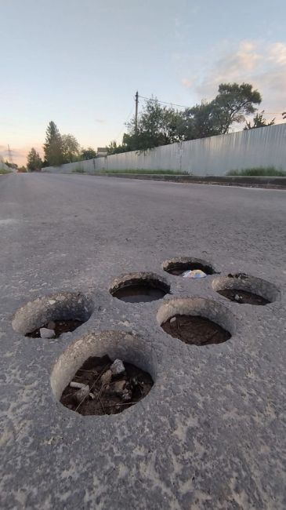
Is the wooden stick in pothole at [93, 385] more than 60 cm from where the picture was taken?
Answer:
No.
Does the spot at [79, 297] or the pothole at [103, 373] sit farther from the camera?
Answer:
The spot at [79, 297].
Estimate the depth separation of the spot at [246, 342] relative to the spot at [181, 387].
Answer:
6 cm.
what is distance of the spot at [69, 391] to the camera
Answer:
29 cm.
